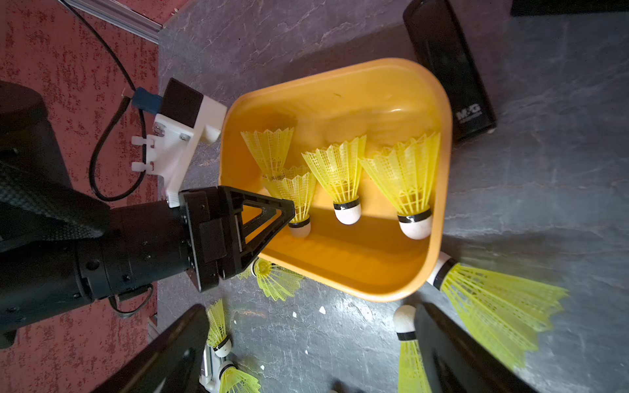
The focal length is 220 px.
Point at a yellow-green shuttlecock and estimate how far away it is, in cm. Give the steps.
Location: (219, 341)
Edge pixels: (211, 306), (222, 357)
Size in pixels = √((222 - 211)² + (357 - 306)²) = 52 px
Real size ≈ 8.1 cm
Distance from the camera = focal length × real size / size in pixels = 220 × 8.1 / 52 = 34.3 cm
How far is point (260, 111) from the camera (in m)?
0.27
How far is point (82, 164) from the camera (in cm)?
49.7
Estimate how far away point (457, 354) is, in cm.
6.9
